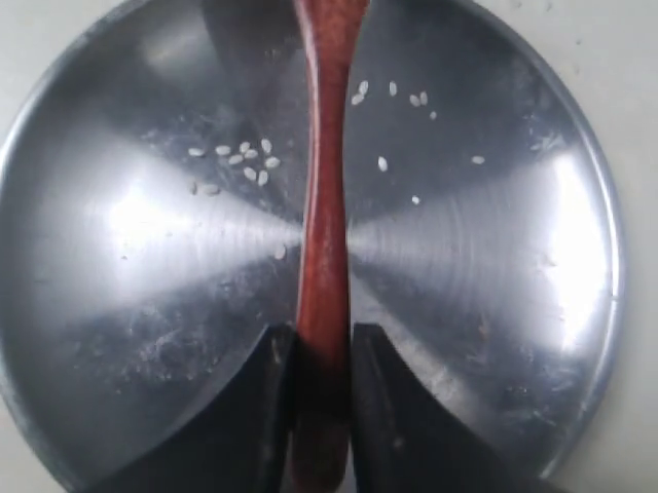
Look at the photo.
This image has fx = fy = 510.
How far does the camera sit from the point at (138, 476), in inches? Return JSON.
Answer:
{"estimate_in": 2.4}
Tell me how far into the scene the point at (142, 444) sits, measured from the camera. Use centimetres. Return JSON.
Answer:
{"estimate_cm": 14.6}
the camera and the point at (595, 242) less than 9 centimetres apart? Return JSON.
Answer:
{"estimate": false}
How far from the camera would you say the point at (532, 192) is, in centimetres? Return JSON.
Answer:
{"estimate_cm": 18.0}
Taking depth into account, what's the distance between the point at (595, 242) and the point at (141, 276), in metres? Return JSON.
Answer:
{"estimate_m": 0.151}
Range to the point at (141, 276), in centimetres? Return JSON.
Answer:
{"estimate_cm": 16.0}
